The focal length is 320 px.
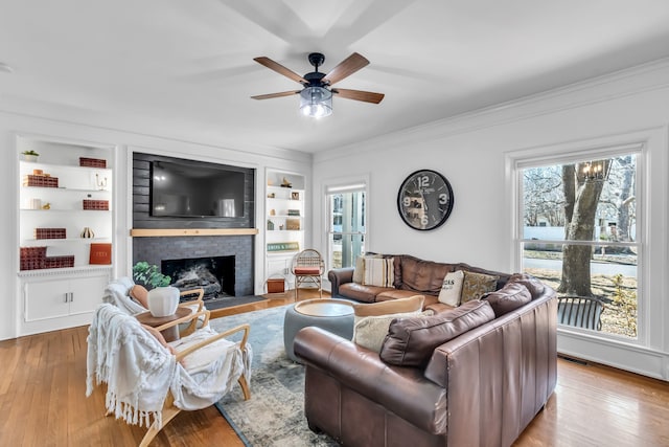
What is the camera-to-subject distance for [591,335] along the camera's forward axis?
319 centimetres

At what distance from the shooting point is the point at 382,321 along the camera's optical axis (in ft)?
6.00

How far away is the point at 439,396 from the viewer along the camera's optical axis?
4.49ft

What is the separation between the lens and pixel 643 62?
2787 mm

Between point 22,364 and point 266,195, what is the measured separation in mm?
3836

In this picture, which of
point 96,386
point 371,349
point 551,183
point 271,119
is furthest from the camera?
point 271,119

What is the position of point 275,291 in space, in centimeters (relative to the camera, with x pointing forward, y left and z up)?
(591, 108, -124)

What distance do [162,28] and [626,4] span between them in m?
3.08

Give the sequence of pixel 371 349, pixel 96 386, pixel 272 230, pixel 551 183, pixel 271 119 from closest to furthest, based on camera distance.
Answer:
1. pixel 371 349
2. pixel 96 386
3. pixel 551 183
4. pixel 271 119
5. pixel 272 230

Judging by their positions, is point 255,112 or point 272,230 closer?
point 255,112

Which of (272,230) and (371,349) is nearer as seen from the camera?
(371,349)

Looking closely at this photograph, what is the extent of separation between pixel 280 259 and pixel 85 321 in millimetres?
3053

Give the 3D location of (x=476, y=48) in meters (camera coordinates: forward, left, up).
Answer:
(2.56, -1.12, 1.38)

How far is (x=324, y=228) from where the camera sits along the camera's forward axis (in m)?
6.34

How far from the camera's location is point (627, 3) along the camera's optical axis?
2.04 m

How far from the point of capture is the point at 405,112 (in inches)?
159

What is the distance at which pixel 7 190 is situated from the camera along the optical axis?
3.73 metres

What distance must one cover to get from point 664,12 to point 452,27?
134 cm

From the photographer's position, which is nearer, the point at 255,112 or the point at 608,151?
the point at 608,151

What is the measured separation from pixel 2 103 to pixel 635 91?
21.3ft

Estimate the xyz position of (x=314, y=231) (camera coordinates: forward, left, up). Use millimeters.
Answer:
(6582, 414, -170)

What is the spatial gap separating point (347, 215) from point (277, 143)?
5.86 ft

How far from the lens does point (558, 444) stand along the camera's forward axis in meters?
2.00
